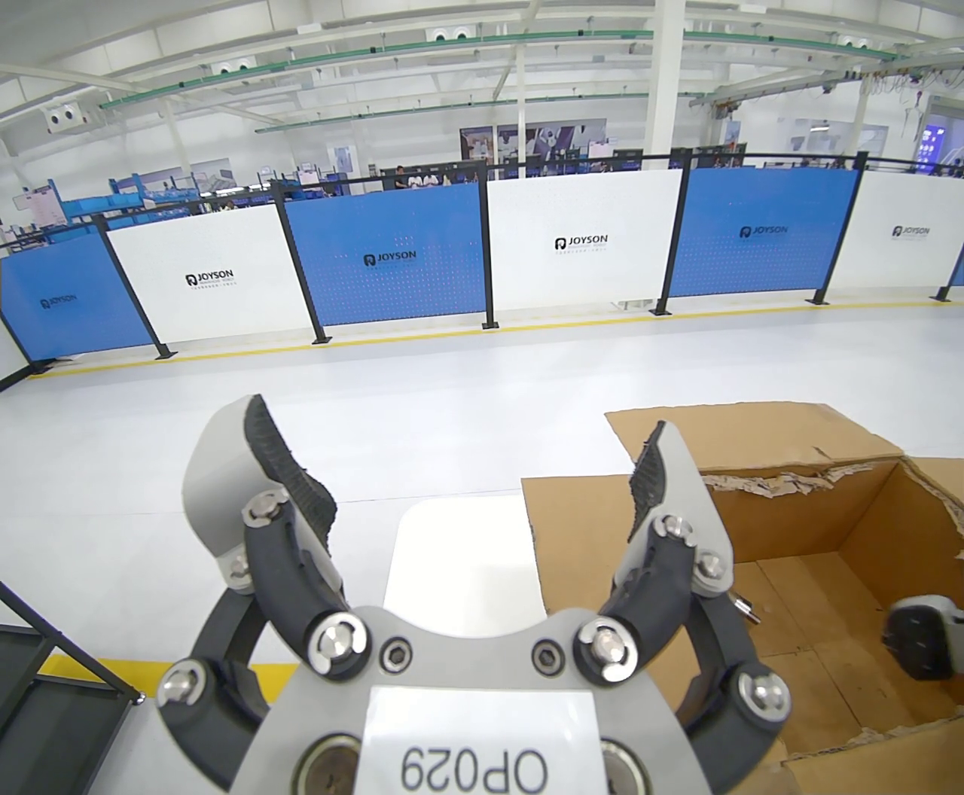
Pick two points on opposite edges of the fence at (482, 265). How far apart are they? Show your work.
Actual size ≈ 113.7 cm
Edge pixels: (475, 167), (487, 326)
Apparent size = √((487 − 475)² + (326 − 167)²) = 159 px
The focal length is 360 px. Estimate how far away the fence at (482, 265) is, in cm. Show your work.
Distance from the camera = focal length × actual size / apparent size = 360 × 113.7 / 159 = 257.4 cm
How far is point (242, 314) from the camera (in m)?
2.84
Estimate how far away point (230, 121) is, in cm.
789.5
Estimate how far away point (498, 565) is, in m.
0.58
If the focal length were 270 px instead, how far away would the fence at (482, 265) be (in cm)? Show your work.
Distance from the camera = focal length × actual size / apparent size = 270 × 113.7 / 159 = 193.1 cm
